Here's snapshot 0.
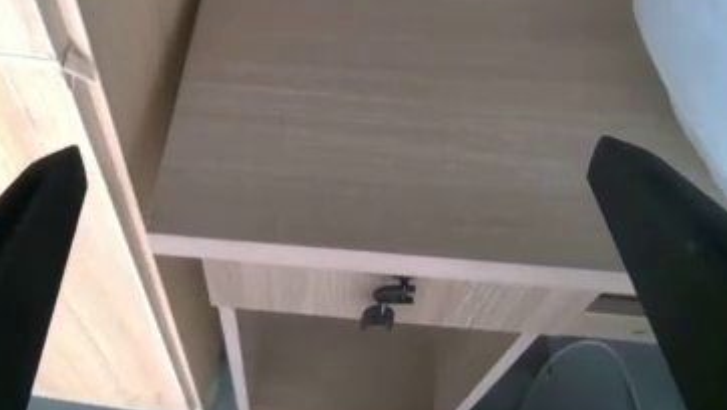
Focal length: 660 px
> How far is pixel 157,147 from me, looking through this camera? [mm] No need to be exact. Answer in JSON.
{"result_mm": 506}
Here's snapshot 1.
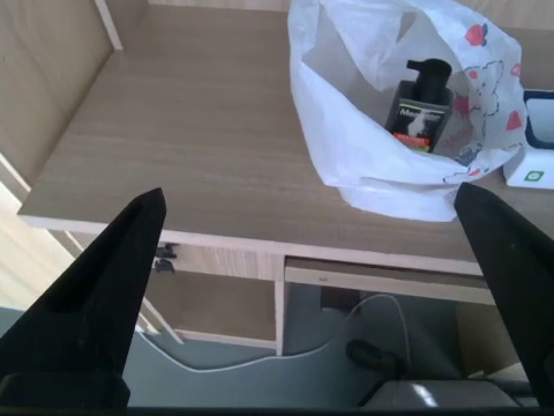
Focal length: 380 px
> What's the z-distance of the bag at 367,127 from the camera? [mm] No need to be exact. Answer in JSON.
{"result_mm": 354}
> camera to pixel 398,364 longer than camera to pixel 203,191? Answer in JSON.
{"result": true}
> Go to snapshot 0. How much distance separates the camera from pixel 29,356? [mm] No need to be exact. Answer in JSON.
{"result_mm": 100}
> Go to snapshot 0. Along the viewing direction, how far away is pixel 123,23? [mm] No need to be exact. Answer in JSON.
{"result_mm": 398}
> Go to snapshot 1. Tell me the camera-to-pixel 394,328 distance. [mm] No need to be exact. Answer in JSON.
{"result_mm": 1073}
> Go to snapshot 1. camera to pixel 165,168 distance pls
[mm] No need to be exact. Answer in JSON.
{"result_mm": 484}
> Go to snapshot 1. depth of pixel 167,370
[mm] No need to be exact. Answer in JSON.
{"result_mm": 1013}
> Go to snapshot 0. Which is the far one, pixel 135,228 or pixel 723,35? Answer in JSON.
{"result": "pixel 135,228"}
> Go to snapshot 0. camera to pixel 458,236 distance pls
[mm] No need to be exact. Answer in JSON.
{"result_mm": 439}
